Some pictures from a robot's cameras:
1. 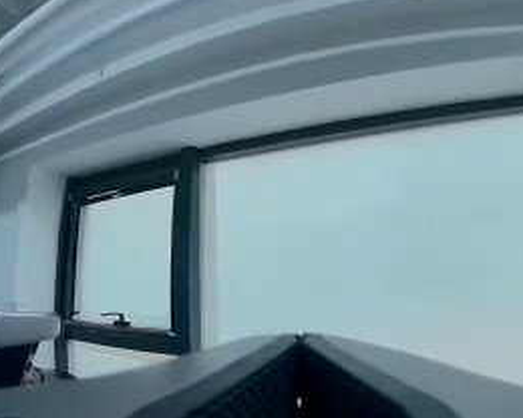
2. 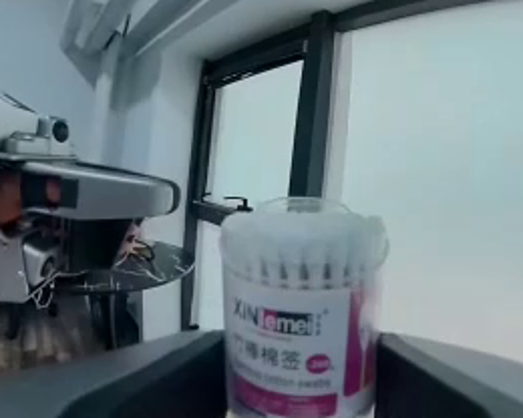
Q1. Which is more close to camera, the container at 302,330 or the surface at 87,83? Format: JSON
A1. {"estimate": "container at 302,330"}

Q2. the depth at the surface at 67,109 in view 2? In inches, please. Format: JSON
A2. {"estimate_in": 85.3}

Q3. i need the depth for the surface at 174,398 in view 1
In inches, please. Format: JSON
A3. {"estimate_in": 2.7}

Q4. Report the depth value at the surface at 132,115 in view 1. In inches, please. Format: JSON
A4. {"estimate_in": 52.4}

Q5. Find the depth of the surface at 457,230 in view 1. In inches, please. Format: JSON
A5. {"estimate_in": 40.8}

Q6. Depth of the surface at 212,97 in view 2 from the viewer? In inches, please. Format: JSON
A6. {"estimate_in": 69.9}

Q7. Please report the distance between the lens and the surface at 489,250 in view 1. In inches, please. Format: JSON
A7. {"estimate_in": 38.1}

